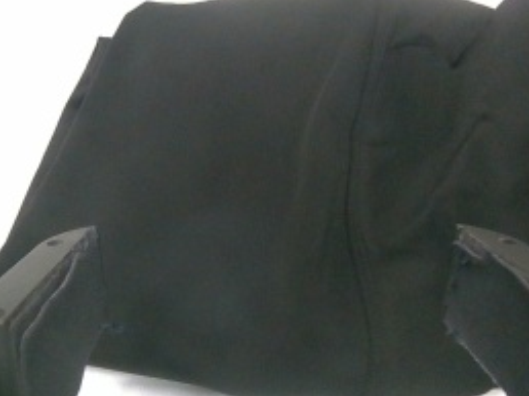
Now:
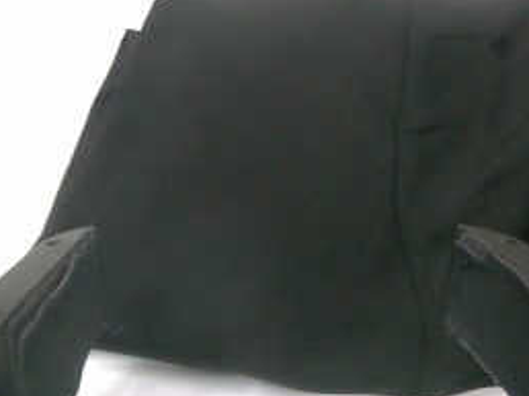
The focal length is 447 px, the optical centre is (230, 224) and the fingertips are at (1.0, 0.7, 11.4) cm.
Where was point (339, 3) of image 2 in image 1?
[309, 12]
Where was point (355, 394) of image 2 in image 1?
out of view
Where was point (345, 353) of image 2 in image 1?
[310, 359]
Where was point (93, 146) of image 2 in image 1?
[65, 156]
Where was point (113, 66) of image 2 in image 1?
[84, 74]
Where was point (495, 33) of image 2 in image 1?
[453, 43]
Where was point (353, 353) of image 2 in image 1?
[318, 359]
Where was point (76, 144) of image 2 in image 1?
[49, 155]
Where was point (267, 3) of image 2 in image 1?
[240, 11]
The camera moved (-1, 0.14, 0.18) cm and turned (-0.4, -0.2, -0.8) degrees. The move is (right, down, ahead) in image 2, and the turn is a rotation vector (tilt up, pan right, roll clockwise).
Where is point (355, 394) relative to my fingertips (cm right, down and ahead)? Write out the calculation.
Match in image 1: out of view, so can't triangulate
Estimated depth ≈ 13.3 cm
Right of the camera = (x - centre x) × depth / focal length = (355 - 230) × 13.3 / 447 = 3.7 cm
Down from the camera = (y - centre y) × depth / focal length = (394 - 224) × 13.3 / 447 = 5.1 cm
Offset = (right, down, depth) - fingertips = (3.7, 5.1, 13.3) - (1.0, 0.7, 11.4) = (2.7, 4.4, 1.9) cm
Between the fingers? no
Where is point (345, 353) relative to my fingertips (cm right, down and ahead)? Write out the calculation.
Match in image 1: (310, 359)
Lens distortion: small
Corrected for the turn = (310, 359) rotated by (0.4, 0.2, 0.8) degrees = (310, 357)
Shift in x = 310 - 345 = -35 px
Pixels from centre = 310 - 230 = 80 px
Depth = (focal length × move right - pixels from centre × move ahead) / shift = (447 × (-1) - 80 × 0.18) / (-35) = (-447 - 14.4) / (-35) = -461.4 / (-35) = 13.2 cm
Right of the camera = (x - centre x) × depth / focal length = (345 - 230) × 13.2 / 447 = 3.4 cm
Down from the camera = (y - centre y) × depth / focal length = (353 - 224) × 13.2 / 447 = 3.8 cm
Offset = (right, down, depth) - fingertips = (3.4, 3.8, 13.2) - (1.0, 0.7, 11.4) = (2.4, 3.1, 1.8) cm
Between the fingers? no
